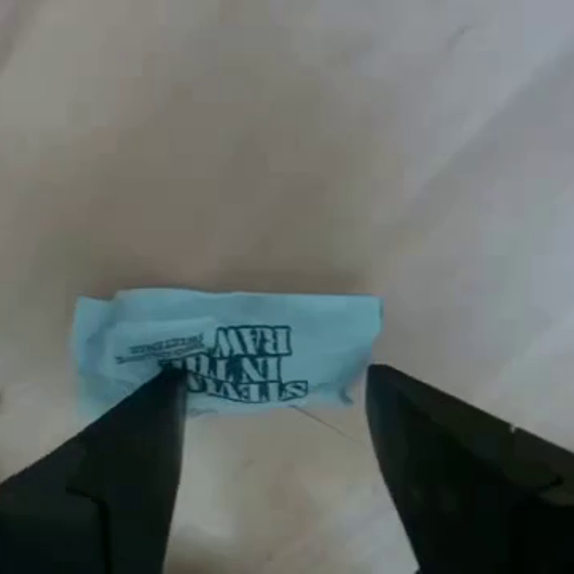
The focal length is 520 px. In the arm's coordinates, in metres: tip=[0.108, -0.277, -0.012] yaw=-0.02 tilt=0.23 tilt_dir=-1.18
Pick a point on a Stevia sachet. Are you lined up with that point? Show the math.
Stevia sachet: at (222, 348)
Spot straight below the gripper: (270, 382)
Offset right in the image: about -0.010 m
Offset up in the image: about 0.011 m
Image right, in the arm's axes = (cos(yaw), sin(yaw)) = (cos(-0.02), sin(-0.02)) = (1.000, -0.020)
Image up, in the arm's axes = (-sin(yaw), cos(yaw)) = (0.020, 1.000)
Move = offset right * image right + offset up * image up = -0.010 * (1.000, -0.020) + 0.011 * (0.020, 1.000) = (-0.010, 0.011) m
Goal = tip + move = (0.108, -0.277) + (-0.010, 0.011) = (0.098, -0.266) m
Distance to move = sqrt((-0.010)^2 + 0.011^2) = 0.015 m
Lined up (within 0.02 m)? 0.015 < 0.02, so yes
